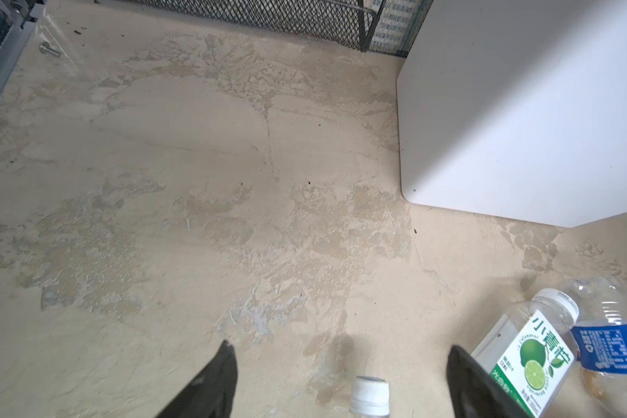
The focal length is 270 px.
Between the cap located at (371, 387) and the small screw located at (44, 47), which would min() with key set to pixel x return, the cap located at (371, 387) or the small screw located at (44, 47)?
A. the cap
B. the small screw
Answer:
B. the small screw
If a scanner moves across this frame left to right, which of the lime-labelled bottle located at (525, 353) or the cap located at (371, 387) gets scanned earlier?
A. the cap
B. the lime-labelled bottle
Answer:
A. the cap
Suppose the small screw located at (44, 47) was accidentally set down in the lime-labelled bottle located at (525, 353)'s spot. To return it, should it go right or left in this view?
A. left
B. right
Answer:
A. left
